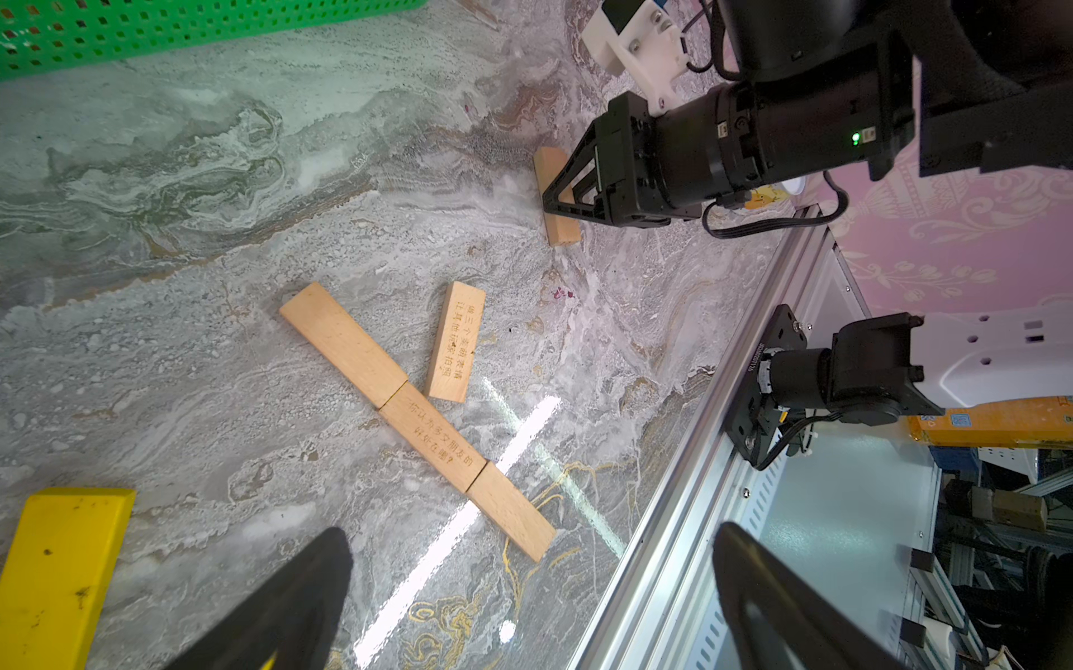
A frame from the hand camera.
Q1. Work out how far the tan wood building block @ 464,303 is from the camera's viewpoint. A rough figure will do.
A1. Around 26 cm.

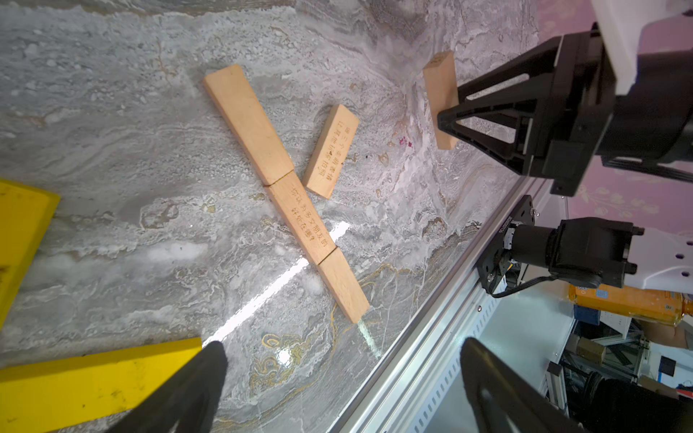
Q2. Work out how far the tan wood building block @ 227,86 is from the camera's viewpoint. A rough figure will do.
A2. Around 16 cm.

